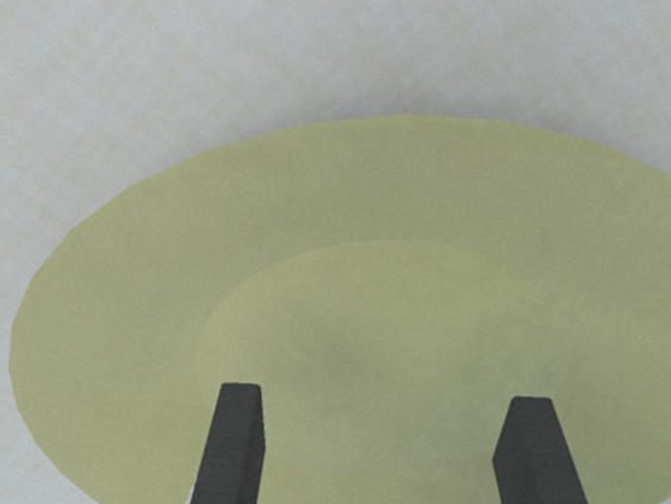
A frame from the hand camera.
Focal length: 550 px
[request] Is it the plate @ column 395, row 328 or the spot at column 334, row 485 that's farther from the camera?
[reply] The spot at column 334, row 485
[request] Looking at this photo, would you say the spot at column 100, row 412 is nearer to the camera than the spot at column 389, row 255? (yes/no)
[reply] No
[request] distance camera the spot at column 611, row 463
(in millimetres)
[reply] 187 mm
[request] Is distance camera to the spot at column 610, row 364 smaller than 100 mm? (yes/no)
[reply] No
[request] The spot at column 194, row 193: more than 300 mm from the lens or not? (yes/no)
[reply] No
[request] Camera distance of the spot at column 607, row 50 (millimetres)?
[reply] 113 mm
